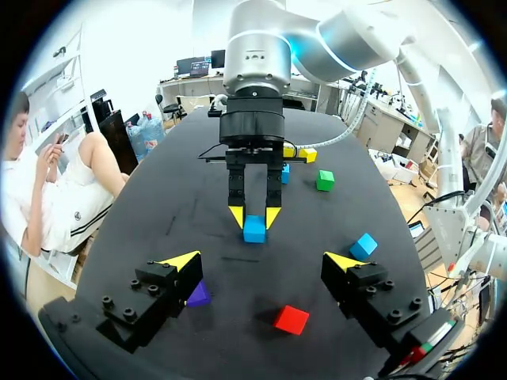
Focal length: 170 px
Operator: Looking at the blue cube at (254, 229), how wide is it? Answer in a sentence.
Robot: I'd put it at 3 centimetres.
Operator: nearer the camera? the green cube at (326, 178) or the red cube at (291, 320)
Answer in a sentence.
Robot: The red cube is the nearer one.
Operator: Range to the blue cube at (254, 229)? Tell me briefly.
Robot: 23 centimetres, roughly.
